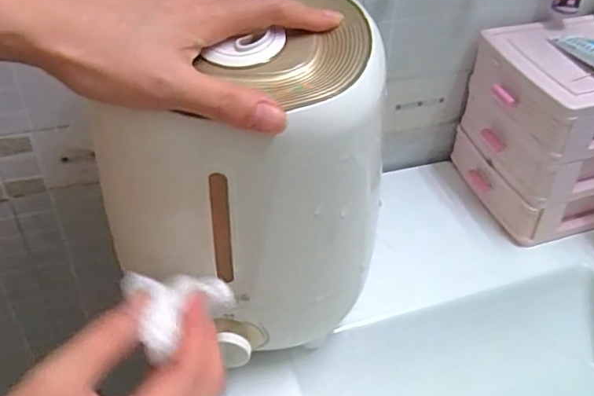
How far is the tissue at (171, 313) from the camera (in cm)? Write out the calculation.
Edges: (123, 295), (234, 295)
Actual size ≈ 6.0 cm
Size in the image = 234 - 123 = 111 px
Focal length ≈ 580 px
Depth = focal length * actual size / size in the image = 580 * 6.0 / 111 = 31.4 cm
